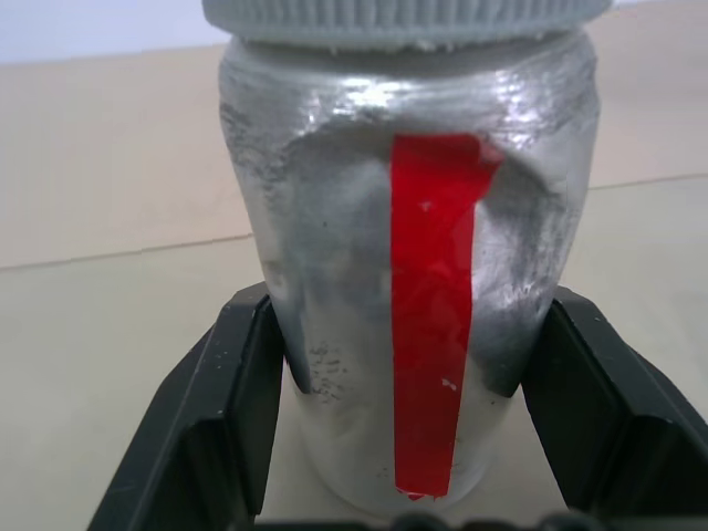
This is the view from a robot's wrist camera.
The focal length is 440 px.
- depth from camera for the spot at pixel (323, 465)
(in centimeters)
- about 9.6cm
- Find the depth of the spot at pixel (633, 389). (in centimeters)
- about 6.0cm
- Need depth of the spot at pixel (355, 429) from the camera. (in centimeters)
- about 7.9cm
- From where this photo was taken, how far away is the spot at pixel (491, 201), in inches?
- about 2.2in
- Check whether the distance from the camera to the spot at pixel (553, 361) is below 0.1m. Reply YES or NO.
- YES
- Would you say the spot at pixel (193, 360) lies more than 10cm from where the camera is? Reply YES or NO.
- NO
